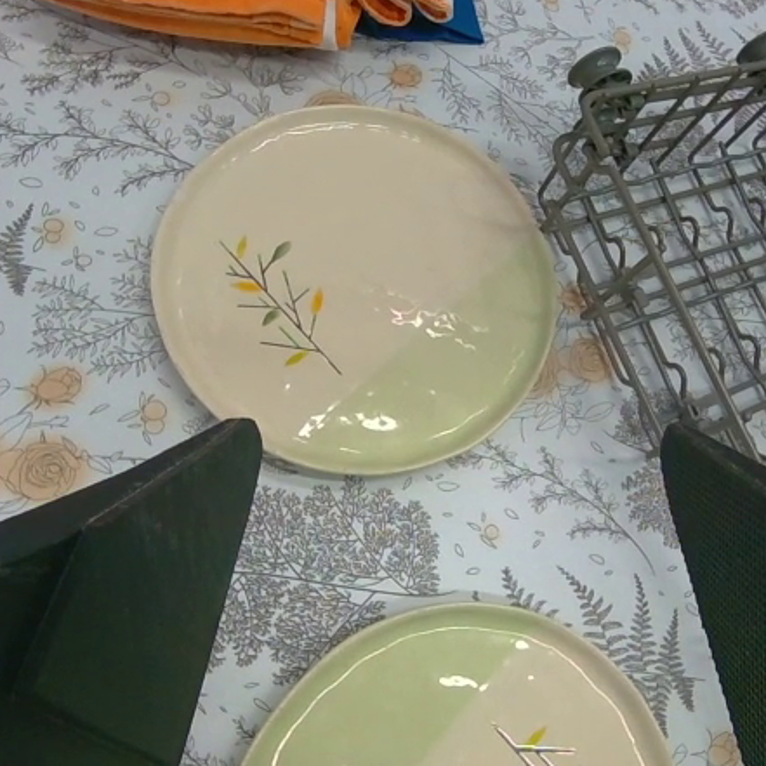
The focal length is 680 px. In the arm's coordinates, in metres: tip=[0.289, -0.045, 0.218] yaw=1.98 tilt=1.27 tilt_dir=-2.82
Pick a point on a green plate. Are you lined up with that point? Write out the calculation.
Green plate: at (454, 683)
Spot straight below the gripper: (346, 538)
Error right in the picture ≈ 0.053 m
Error up in the picture ≈ -0.064 m
Picture right, in the arm's axes = (cos(yaw), sin(yaw)) = (cos(1.98), sin(1.98)) = (-0.398, 0.917)
Picture up, in the arm's axes = (-sin(yaw), cos(yaw)) = (-0.917, -0.398)
Move = error right * picture right + error up * picture up = 0.053 * (-0.398, 0.917) + (-0.064) * (-0.917, -0.398) = (0.038, 0.074) m
New position = tip + move = (0.289, -0.045) + (0.038, 0.074) = (0.327, 0.029) m
Length of the move = sqrt(0.038^2 + 0.074^2) = 0.083 m
Lined up (within 0.02 m)? 0.083 >= 0.02, so no
